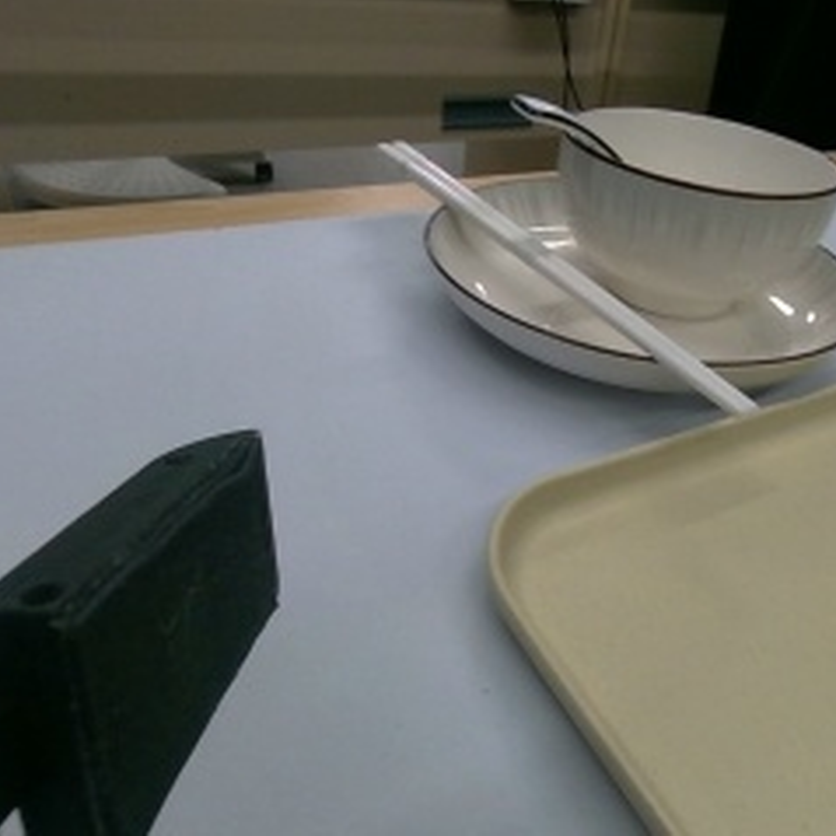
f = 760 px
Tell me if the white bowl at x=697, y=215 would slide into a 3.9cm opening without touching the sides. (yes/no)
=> no
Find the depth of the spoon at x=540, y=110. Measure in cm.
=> About 25.6cm.
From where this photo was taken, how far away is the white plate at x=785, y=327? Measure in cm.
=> Somewhere near 31.7cm.
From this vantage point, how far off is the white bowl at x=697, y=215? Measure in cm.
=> Maybe 26.2cm.
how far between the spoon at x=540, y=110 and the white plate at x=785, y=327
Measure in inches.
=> Just about 5.4in.
